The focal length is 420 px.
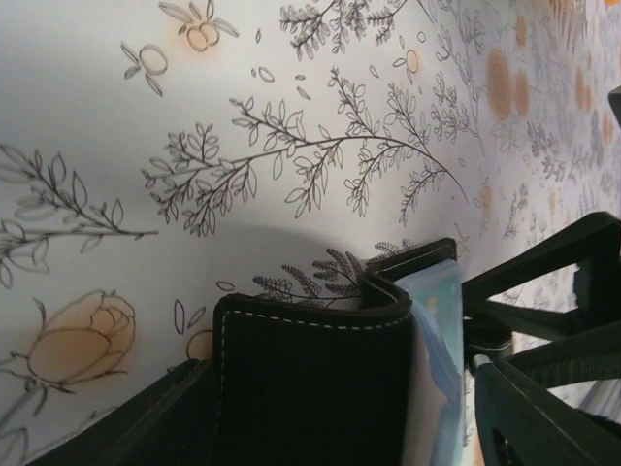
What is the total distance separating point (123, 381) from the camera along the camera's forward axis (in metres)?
0.088

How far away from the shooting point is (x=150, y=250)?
0.299 ft

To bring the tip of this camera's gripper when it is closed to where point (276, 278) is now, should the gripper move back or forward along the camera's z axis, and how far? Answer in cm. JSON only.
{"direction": "forward", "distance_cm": 2.2}

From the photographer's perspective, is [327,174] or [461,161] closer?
[327,174]

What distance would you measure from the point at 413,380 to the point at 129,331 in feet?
0.224

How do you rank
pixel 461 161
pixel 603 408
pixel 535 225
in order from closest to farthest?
pixel 461 161
pixel 535 225
pixel 603 408

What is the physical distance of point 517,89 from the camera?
253 mm

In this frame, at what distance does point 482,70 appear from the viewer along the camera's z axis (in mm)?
213

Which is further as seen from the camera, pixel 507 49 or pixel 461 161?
pixel 507 49

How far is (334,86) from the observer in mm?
131

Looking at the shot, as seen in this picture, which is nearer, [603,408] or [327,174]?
[327,174]

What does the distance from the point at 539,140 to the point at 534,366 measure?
0.707ft

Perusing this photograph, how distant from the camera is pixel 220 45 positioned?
10.1cm

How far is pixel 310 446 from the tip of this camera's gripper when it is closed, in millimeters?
22

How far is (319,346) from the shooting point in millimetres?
99

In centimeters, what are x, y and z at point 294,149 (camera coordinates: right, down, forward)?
(-0.4, -2.4, 12.0)

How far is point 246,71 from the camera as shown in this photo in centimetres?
10.7

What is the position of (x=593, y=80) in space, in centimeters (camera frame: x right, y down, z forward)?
(30.2, -16.3, 42.3)

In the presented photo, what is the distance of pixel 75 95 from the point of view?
80mm

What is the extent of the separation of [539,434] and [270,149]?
87mm

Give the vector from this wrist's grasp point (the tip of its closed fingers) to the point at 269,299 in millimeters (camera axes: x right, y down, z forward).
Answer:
(-19, -17, 12)

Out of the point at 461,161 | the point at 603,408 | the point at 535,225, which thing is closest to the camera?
the point at 461,161

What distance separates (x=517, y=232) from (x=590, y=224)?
82 mm

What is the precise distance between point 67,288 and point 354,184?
0.088 m

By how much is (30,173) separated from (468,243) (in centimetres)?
18.3

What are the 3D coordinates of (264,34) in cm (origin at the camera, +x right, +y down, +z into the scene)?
(-1.2, -5.2, 11.1)

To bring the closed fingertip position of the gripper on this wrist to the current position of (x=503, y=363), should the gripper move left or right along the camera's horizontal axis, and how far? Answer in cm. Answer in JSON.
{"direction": "right", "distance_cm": 3.2}
